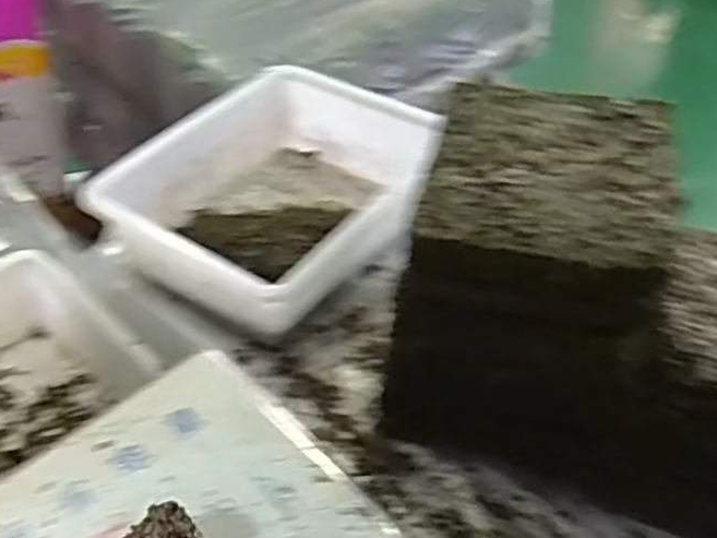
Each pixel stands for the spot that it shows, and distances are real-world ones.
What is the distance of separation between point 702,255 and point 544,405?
185mm

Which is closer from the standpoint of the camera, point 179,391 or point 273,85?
point 179,391

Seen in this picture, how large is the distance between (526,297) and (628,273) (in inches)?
3.06

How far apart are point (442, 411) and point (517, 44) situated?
1.03 meters

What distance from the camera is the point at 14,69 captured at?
1.61m

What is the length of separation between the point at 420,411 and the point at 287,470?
18.1 centimetres

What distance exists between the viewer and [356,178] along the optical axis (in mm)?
1025

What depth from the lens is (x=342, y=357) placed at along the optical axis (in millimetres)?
835

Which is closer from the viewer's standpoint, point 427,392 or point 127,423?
point 127,423

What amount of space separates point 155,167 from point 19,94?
93.0cm

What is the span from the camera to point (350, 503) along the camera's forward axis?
23.30 inches

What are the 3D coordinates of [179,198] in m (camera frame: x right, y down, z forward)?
(-0.212, -0.084, 0.937)

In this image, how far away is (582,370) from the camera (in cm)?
65.4

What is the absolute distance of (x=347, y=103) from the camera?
1032mm

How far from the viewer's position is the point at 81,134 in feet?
6.03

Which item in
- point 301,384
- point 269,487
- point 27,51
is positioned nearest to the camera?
point 269,487

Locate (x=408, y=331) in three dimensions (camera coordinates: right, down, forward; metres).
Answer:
(0.040, 0.052, 0.676)

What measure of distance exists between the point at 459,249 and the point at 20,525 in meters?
0.37

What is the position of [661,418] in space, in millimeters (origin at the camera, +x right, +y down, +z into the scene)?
(233, 116, 652)

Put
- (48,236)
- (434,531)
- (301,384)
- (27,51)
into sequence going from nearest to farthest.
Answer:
1. (434,531)
2. (301,384)
3. (48,236)
4. (27,51)

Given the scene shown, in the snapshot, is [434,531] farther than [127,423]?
Yes

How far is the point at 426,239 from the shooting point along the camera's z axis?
23.31 inches

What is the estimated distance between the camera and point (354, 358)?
32.81 inches
